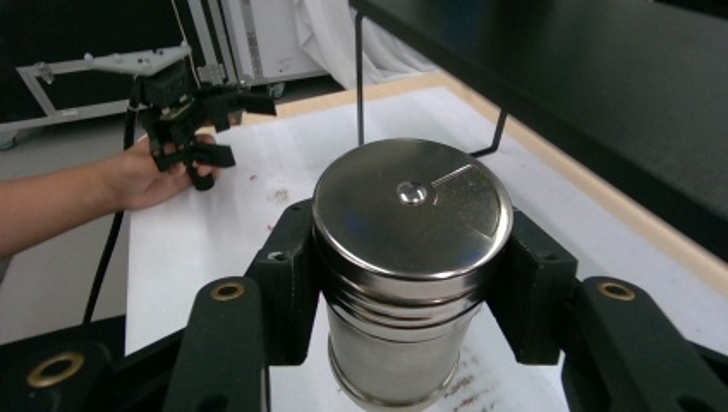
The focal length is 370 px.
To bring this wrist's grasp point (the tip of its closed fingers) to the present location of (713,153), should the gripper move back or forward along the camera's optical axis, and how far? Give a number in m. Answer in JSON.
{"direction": "forward", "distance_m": 0.028}

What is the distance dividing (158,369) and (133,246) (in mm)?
399

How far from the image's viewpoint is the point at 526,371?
29.4cm

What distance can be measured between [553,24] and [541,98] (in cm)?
11.8

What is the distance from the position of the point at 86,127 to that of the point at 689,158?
94.75 inches

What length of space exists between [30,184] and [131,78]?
1582 millimetres

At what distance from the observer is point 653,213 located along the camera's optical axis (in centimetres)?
13.6

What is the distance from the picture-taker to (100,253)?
51.75 inches

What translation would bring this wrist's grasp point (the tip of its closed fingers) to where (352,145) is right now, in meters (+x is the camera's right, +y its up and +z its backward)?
(-0.024, 0.092, -0.418)

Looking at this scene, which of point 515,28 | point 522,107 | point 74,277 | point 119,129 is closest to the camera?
point 522,107

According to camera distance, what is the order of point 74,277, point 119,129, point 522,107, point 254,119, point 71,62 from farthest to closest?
point 119,129 → point 71,62 → point 74,277 → point 254,119 → point 522,107

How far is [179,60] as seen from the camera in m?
0.38

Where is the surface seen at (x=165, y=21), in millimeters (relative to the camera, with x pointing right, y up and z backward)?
(-854, 792, -1598)

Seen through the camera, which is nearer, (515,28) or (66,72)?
(515,28)

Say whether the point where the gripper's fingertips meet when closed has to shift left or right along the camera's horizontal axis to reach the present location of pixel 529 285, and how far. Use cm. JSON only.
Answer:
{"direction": "right", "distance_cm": 2.4}

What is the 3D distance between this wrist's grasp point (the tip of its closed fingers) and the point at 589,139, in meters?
0.10

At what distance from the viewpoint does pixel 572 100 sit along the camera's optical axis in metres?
0.17

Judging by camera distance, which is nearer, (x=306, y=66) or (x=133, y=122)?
(x=133, y=122)

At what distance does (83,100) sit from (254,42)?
822mm

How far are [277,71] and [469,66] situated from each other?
6.089 feet

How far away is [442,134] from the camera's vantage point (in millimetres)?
548

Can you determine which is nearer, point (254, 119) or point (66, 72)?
point (254, 119)

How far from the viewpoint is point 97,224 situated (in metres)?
1.43

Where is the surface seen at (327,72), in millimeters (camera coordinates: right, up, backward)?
(-195, 706, -1992)

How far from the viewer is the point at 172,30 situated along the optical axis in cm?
162.5

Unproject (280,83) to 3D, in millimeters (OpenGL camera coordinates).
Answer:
(-441, 648, -1982)

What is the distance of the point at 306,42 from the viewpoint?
5.753 ft
